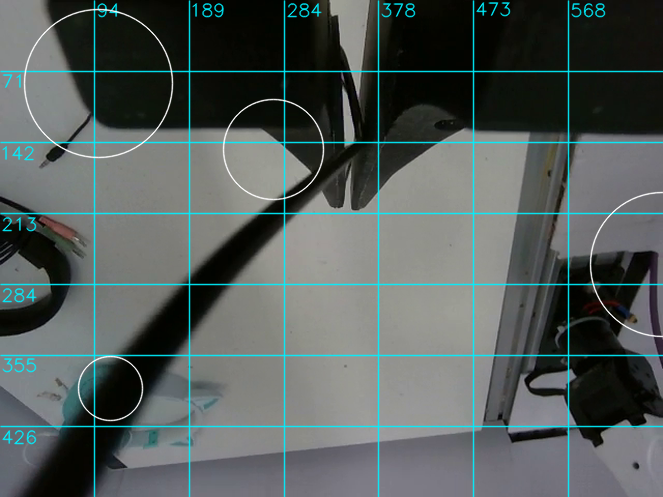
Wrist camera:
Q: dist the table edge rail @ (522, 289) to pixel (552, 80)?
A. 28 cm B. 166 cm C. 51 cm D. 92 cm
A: C
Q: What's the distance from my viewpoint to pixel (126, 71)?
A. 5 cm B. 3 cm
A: B
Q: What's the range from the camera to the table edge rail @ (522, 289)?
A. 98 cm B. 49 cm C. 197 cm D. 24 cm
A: B
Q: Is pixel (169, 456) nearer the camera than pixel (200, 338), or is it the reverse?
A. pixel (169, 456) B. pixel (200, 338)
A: B
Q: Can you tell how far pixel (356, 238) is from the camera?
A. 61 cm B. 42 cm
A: B
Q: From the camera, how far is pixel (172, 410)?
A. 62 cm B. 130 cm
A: A
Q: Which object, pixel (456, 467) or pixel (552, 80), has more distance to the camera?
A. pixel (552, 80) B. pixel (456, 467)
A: B
